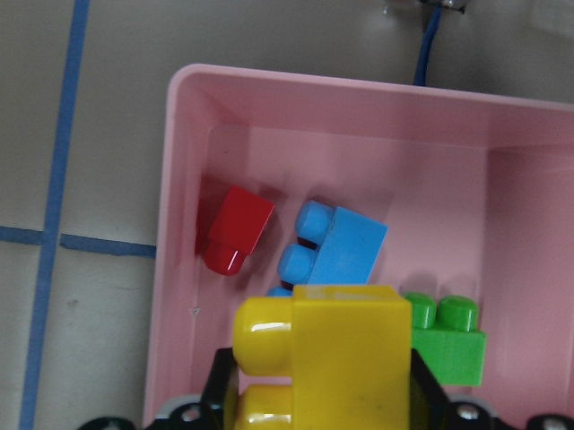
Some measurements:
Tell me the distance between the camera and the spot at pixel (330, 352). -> 13.8 cm
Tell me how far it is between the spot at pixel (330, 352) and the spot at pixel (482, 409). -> 4.8 cm
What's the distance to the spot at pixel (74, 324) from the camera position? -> 27.9 cm
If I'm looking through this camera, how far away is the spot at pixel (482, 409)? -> 10.9 cm
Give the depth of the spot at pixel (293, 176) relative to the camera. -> 28.3 cm
